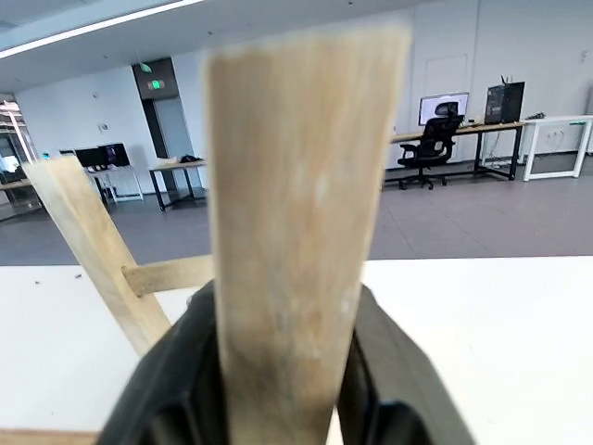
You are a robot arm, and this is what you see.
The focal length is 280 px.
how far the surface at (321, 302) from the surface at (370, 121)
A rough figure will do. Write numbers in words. Three centimetres.
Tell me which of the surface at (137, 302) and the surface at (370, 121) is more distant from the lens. The surface at (137, 302).
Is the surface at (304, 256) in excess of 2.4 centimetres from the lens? Yep.
